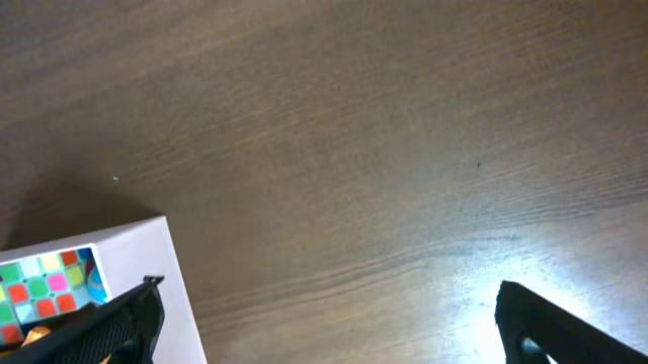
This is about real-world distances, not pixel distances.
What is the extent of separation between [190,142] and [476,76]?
285 mm

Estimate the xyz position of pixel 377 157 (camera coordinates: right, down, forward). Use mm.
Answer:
(55, -23, 322)

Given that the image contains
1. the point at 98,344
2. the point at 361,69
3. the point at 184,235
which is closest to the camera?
the point at 98,344

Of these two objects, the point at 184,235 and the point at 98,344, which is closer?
the point at 98,344

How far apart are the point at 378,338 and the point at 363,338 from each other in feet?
0.048

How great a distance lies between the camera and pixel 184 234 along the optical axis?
0.335 m

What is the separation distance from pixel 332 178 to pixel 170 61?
0.196 metres

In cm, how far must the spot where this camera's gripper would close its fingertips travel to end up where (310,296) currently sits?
25.7

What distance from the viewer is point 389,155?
32.1 cm

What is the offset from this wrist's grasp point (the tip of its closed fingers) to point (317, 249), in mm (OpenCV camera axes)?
(-3, 34, 237)

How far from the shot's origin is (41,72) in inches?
12.77

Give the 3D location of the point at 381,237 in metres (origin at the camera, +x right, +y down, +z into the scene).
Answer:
(0.060, 0.056, 0.329)

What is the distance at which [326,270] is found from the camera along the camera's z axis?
1.096 feet

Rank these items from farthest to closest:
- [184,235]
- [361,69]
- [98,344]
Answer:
[184,235] → [361,69] → [98,344]

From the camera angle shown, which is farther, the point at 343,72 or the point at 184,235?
the point at 184,235

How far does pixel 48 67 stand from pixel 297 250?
0.308 metres

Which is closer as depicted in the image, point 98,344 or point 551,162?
point 98,344

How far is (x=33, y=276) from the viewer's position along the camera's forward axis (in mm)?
282

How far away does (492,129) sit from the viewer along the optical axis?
316 mm

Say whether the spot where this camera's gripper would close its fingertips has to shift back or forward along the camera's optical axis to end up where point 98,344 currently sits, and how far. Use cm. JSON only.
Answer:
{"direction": "back", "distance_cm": 2.5}

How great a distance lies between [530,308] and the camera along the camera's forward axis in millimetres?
79

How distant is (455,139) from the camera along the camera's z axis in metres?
0.318

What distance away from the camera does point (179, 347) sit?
30.5cm

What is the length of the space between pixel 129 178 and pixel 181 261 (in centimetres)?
10.0

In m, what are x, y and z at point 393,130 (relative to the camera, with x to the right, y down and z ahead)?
(0.070, -0.048, 0.319)

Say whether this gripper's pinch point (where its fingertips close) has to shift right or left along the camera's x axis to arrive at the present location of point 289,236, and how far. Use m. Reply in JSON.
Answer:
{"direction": "left", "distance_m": 0.032}

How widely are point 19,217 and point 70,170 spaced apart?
0.076m
